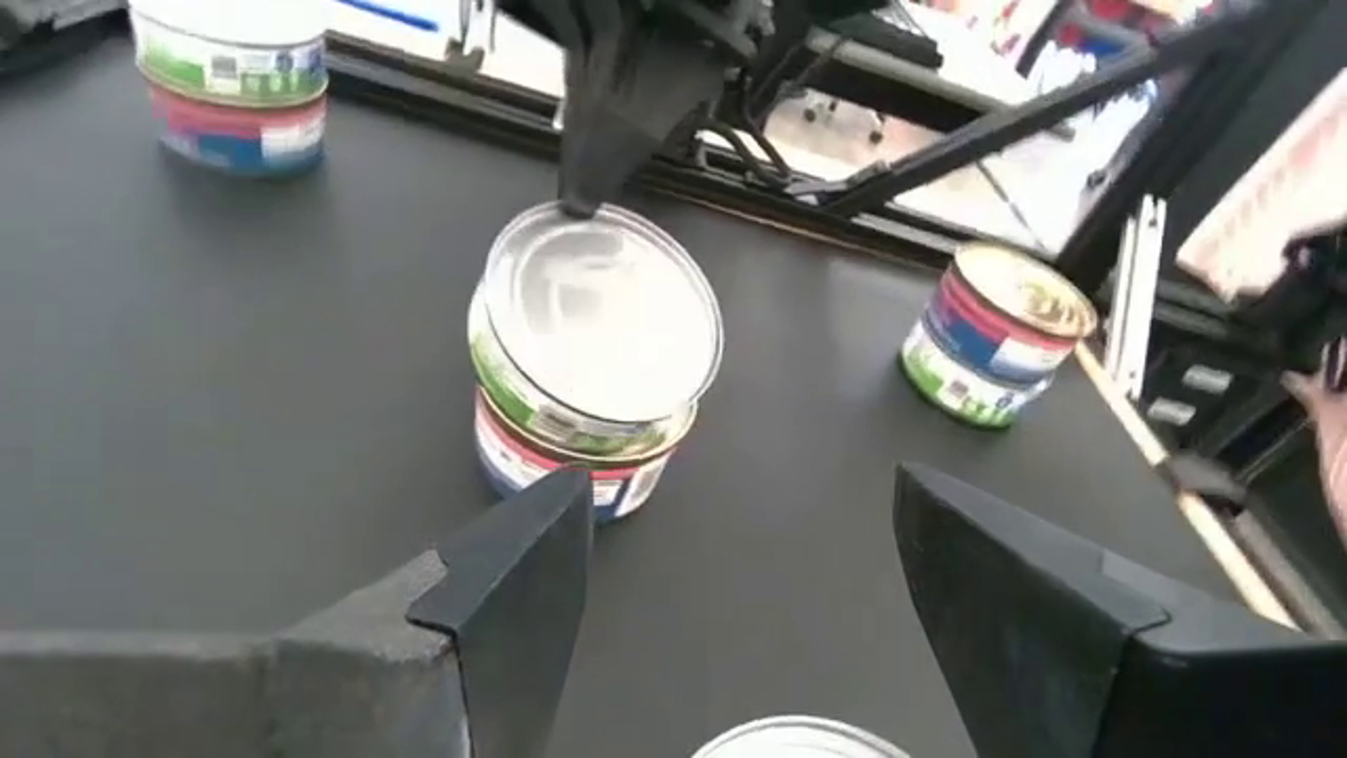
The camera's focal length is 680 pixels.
Between the green-labelled tin located at (979, 401) and the pale-topped round metal tin located at (596, 287), the more distant from the lens is the green-labelled tin.
The width of the pale-topped round metal tin located at (596, 287) is 8.5 centimetres.
As the crow flies, the pale-topped round metal tin located at (596, 287) to the green-labelled tin located at (979, 401) is 25.5 centimetres.
